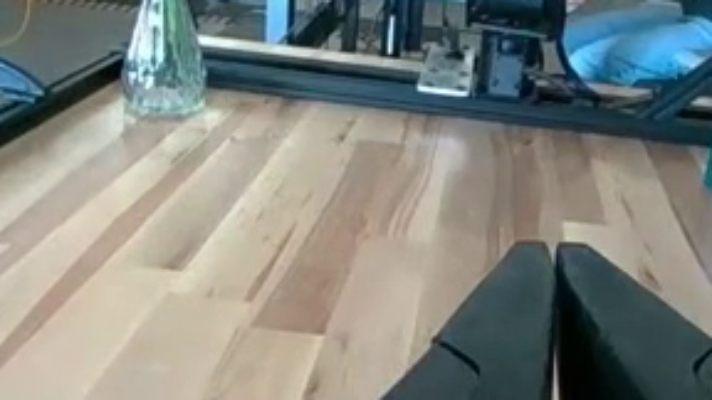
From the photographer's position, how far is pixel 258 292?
0.457 metres

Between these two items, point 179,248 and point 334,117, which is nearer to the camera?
point 179,248

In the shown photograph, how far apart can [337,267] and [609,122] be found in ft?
1.206

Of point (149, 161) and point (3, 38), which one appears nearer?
point (149, 161)

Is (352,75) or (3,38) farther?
(3,38)

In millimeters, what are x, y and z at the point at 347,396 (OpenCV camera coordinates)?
(-2, 89, 378)

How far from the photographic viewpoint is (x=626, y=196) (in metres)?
0.605

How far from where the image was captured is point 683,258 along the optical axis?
1.685ft

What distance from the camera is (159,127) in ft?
2.235

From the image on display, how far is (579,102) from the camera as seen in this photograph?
0.764m

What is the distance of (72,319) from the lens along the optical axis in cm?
42.6

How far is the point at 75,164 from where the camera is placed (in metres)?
0.603

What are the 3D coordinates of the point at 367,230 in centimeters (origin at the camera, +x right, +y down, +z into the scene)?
(0.9, 2.0, 53.1)

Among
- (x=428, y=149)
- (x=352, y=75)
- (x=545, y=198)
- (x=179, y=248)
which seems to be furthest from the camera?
(x=352, y=75)

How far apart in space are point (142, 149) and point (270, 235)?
0.169m

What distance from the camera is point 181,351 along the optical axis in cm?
40.5

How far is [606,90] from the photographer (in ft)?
2.751

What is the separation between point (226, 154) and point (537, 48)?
306 mm

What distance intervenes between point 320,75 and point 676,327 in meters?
0.730

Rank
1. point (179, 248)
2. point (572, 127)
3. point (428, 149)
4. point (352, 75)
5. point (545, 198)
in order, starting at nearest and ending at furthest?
point (179, 248)
point (545, 198)
point (428, 149)
point (572, 127)
point (352, 75)

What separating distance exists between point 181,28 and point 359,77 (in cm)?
19.3

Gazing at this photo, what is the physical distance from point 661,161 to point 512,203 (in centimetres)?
18.8

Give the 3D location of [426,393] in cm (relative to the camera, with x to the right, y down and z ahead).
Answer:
(0.6, 1.6, 6.6)
